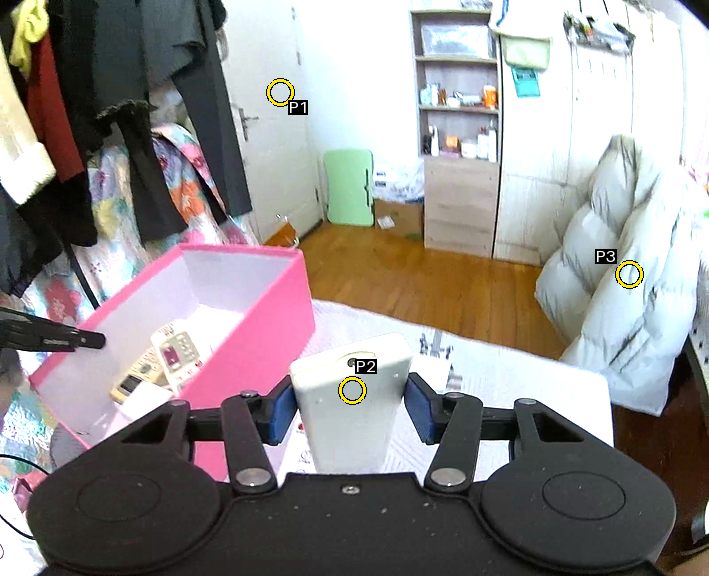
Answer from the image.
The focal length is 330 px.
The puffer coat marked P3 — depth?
about 51.4 cm

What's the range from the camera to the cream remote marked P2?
about 11.9 cm

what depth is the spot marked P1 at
about 179.3 cm

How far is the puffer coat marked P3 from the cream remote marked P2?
about 71.2 cm

